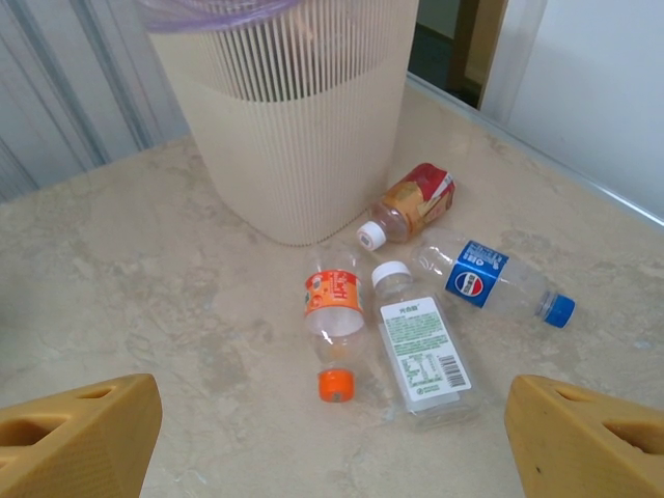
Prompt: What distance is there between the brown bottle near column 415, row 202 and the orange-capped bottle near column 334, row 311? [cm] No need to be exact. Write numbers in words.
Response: seventeen centimetres

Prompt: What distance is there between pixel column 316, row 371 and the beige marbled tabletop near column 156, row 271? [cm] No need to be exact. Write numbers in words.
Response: twenty-three centimetres

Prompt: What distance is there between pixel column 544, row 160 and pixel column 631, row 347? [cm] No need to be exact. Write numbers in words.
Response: thirty centimetres

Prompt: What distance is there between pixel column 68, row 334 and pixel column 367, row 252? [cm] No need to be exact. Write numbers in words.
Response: thirty-four centimetres

